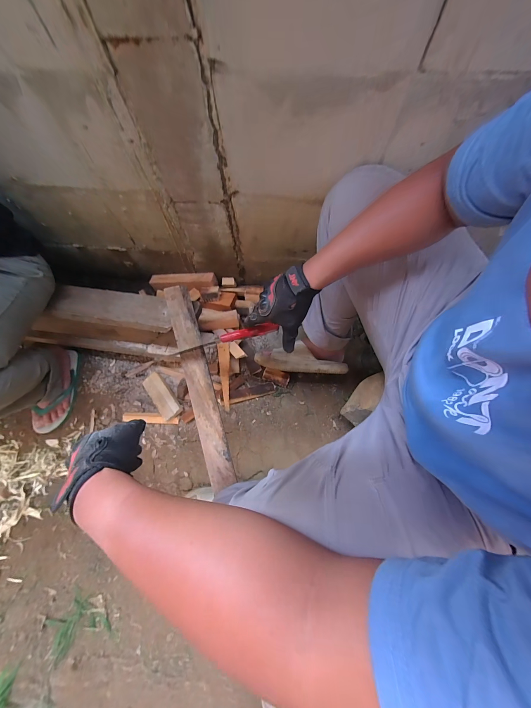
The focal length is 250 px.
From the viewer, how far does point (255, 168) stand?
0.512 metres

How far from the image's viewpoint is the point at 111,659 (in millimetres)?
651

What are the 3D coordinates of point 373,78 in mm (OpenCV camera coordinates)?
(157, -398, 367)

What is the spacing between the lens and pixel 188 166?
0.516m

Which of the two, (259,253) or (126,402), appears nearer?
(259,253)

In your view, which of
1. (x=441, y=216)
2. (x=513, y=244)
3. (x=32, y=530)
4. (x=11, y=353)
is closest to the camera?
(x=513, y=244)

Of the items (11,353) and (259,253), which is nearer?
(11,353)

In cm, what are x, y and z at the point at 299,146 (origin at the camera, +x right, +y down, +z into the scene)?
(6.2, -37.1, 45.5)

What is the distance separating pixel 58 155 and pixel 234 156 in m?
0.377

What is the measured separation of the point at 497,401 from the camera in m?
0.219

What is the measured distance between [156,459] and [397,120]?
97.1 centimetres

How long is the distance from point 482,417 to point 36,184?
958mm

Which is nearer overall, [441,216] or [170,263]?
[441,216]

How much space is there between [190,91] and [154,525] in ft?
1.956

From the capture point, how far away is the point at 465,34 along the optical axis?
0.319 metres

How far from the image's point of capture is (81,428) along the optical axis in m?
0.804

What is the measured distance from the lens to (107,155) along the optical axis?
20.54 inches

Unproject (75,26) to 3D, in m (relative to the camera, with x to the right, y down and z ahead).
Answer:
(-0.263, -0.453, 0.351)

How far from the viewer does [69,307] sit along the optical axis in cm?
71.0

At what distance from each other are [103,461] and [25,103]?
635mm

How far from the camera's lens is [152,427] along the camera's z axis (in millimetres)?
809

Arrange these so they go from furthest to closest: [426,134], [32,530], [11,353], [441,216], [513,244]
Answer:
[32,530] → [11,353] → [426,134] → [441,216] → [513,244]

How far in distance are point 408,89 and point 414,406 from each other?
1.533ft
